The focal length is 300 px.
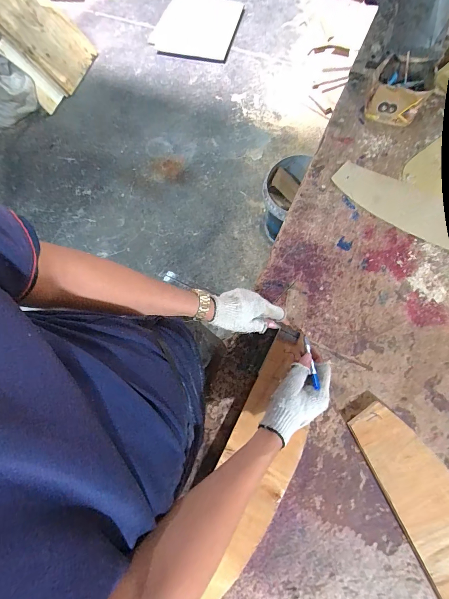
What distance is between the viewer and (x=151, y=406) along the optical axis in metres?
0.333

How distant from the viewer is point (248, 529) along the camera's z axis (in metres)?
0.478

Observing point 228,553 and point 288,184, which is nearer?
point 228,553

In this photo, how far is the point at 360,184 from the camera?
2.126ft

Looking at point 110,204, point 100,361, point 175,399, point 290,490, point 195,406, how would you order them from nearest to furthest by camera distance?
point 100,361, point 175,399, point 195,406, point 290,490, point 110,204

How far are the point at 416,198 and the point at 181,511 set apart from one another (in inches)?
28.10

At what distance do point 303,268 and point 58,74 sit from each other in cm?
185.5

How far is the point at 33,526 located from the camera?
0.637 ft

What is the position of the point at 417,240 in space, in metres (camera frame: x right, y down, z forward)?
(0.396, -0.122, 0.615)

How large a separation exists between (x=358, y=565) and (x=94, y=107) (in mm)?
2113

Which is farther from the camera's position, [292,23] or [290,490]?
[292,23]

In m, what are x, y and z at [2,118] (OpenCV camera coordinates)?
(-1.244, -1.016, 1.678)

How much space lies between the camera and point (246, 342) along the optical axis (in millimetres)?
589

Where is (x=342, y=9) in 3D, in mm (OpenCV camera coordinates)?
(572, -1401, 1448)

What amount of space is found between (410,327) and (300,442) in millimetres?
300

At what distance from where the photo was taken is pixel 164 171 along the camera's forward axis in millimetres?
1544

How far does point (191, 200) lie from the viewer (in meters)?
1.477

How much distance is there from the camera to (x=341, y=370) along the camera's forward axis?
562mm

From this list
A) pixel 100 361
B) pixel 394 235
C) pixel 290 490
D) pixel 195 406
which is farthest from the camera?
pixel 394 235

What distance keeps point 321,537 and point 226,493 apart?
0.804ft

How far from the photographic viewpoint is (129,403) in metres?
0.311

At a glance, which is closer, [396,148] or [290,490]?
[290,490]

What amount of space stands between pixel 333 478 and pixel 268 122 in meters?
1.578
